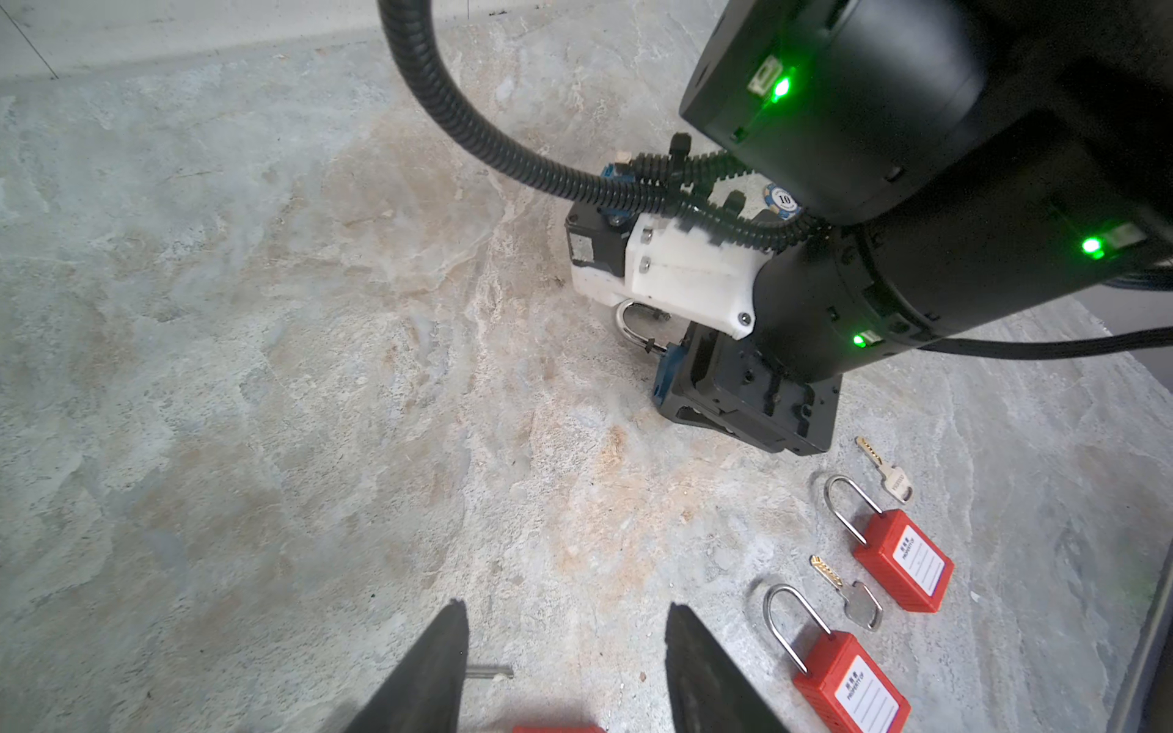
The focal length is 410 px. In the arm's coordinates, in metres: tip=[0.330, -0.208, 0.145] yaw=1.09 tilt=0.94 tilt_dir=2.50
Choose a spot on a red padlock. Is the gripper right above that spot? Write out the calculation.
Red padlock: pixel (902, 558)
Where the gripper would land: (506, 616)
Gap right in the picture ~ 0.246 m
Gap up in the picture ~ 0.027 m
Picture right, in the arm's axes = (cos(yaw), sin(yaw)) = (cos(1.09), sin(1.09)) = (0.462, 0.887)
Picture up, in the arm's axes = (-sin(yaw), cos(yaw)) = (-0.887, 0.462)
Move = gap right * picture right + gap up * picture up = 0.246 * (0.462, 0.887) + 0.027 * (-0.887, 0.462) = (0.090, 0.231) m
New position = tip + move = (0.330, -0.208) + (0.090, 0.231) = (0.420, 0.023) m
Distance to move = sqrt(0.090**2 + 0.231**2) = 0.248 m
Lined up (within 0.02 m)? 0.248 >= 0.02, so no
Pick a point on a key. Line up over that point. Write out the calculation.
Key: pixel (898, 484)
Where the gripper would land: (506, 616)
Gap right in the picture ~ 0.284 m
Gap up in the picture ~ 0.076 m
Picture right, in the arm's axes = (cos(yaw), sin(yaw)) = (cos(1.09), sin(1.09)) = (0.462, 0.887)
Picture up, in the arm's axes = (-sin(yaw), cos(yaw)) = (-0.887, 0.462)
Move = gap right * picture right + gap up * picture up = 0.284 * (0.462, 0.887) + 0.076 * (-0.887, 0.462) = (0.064, 0.287) m
New position = tip + move = (0.330, -0.208) + (0.064, 0.287) = (0.394, 0.079) m
Distance to move = sqrt(0.064**2 + 0.287**2) = 0.294 m
Lined up before moving (within 0.02 m)? 0.294 >= 0.02, so no
